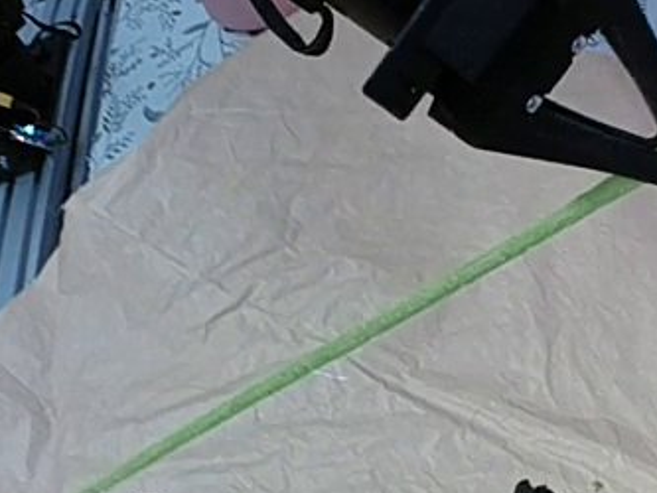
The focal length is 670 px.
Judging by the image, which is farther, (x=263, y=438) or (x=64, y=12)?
(x=64, y=12)

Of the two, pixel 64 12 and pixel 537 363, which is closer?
pixel 537 363

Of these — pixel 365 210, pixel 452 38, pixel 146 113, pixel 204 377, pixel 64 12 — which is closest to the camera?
pixel 452 38

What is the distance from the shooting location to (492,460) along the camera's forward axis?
0.309m

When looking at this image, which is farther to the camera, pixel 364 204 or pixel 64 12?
pixel 64 12

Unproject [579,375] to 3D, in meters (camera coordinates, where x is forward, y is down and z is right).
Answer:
(0.322, 0.067, 0.126)

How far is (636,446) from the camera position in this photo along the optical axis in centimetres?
29.2

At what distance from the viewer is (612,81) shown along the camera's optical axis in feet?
1.369

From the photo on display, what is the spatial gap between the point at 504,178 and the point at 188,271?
0.201m

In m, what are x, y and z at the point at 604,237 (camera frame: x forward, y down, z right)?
(0.360, -0.003, 0.156)

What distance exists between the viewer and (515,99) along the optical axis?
6.72 inches

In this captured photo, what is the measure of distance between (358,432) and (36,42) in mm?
527

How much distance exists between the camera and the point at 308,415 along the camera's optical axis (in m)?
0.350

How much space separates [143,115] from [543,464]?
1.346 feet

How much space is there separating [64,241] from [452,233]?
0.259 m

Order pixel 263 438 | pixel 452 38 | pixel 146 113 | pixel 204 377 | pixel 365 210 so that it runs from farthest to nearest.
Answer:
pixel 146 113 > pixel 365 210 > pixel 204 377 > pixel 263 438 > pixel 452 38

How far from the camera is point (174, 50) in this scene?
58.0cm

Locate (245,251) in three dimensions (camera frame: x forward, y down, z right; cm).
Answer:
(40.6, 0.3, -5.0)

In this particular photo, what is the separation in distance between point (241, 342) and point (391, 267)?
9.6cm

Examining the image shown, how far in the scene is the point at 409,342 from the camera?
14.08 inches

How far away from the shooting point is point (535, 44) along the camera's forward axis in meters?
0.162

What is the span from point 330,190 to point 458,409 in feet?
0.522

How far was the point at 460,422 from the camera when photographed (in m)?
0.325
